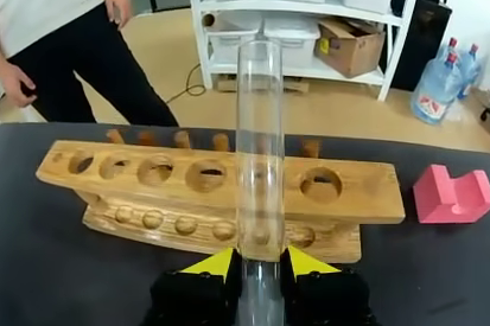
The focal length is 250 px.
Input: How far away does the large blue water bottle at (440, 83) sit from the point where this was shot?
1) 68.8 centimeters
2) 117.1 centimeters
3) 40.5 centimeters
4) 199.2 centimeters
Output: 2) 117.1 centimeters
